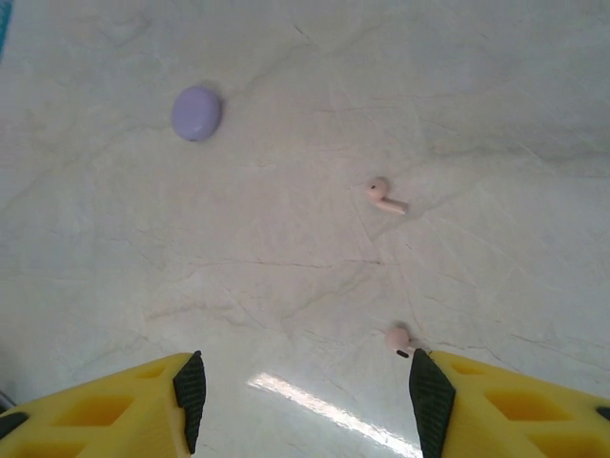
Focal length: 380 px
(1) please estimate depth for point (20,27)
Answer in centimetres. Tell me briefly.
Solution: The distance from the camera to point (20,27) is 53.3cm.
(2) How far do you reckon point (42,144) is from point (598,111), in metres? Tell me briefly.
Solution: The real-world distance between point (42,144) and point (598,111) is approximately 0.567m.
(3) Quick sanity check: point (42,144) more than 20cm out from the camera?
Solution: yes
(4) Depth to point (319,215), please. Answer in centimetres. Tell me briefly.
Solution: Looking through the camera, point (319,215) is about 28.3cm away.
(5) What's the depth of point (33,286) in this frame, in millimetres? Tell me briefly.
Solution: The camera sees point (33,286) at a depth of 452mm.
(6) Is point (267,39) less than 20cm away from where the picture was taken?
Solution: no
